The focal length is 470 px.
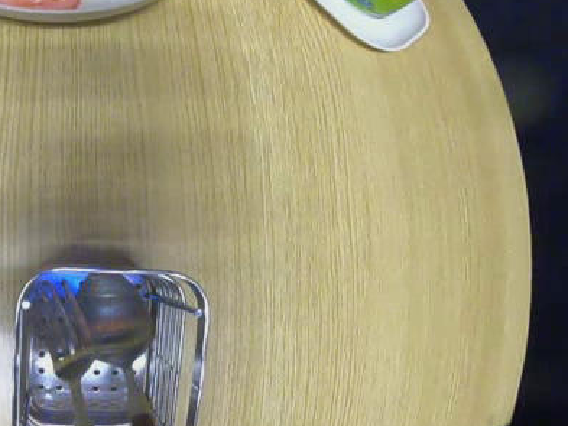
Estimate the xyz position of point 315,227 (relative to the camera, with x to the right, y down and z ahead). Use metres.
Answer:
(0.022, 0.011, 0.326)

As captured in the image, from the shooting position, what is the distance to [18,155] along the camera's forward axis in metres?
0.245

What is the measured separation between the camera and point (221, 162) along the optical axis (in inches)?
11.92

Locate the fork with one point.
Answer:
(65, 327)

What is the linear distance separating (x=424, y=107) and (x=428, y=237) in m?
0.129

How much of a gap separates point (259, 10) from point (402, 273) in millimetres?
248

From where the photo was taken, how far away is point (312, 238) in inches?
12.73

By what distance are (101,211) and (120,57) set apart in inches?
4.79

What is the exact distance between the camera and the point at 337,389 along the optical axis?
31.7cm

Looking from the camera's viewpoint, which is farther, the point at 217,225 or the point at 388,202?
the point at 388,202

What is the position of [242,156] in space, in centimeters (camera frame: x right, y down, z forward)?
(-2.6, -4.2, 31.0)

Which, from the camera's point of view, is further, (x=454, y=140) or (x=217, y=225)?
(x=454, y=140)

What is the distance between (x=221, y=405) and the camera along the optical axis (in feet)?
0.900

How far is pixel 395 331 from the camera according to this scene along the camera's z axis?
347 mm

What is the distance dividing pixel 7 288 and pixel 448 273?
336mm

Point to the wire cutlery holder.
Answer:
(182, 363)

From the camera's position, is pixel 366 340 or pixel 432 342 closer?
pixel 366 340

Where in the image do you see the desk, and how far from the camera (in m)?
[297, 181], 0.326 m

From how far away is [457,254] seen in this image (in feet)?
1.292

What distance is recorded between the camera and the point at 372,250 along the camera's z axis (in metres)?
0.346
